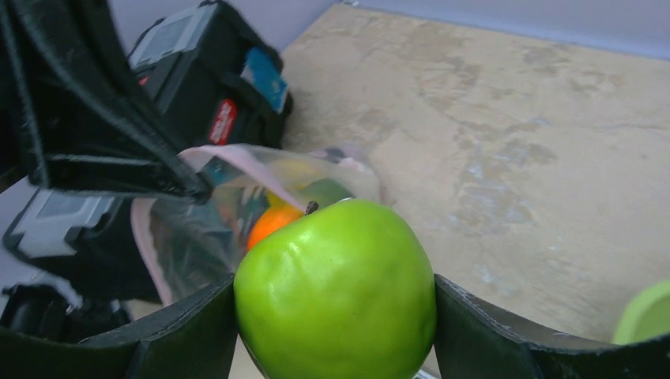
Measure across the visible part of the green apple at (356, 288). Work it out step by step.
Actual span ~ 6.8 cm
Opposite edges: (234, 288), (434, 288)
Span in pixels = 434 - 234 = 200 px
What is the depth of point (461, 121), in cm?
47.3
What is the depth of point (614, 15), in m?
0.427
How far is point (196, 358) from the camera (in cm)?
9.0
